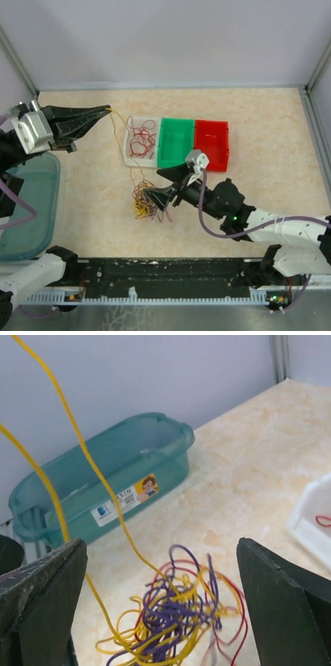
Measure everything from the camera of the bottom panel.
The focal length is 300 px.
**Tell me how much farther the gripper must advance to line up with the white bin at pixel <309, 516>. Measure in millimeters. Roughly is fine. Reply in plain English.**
152 millimetres from the fingertips.

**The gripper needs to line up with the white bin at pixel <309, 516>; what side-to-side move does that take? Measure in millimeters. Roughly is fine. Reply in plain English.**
About 182 millimetres right.

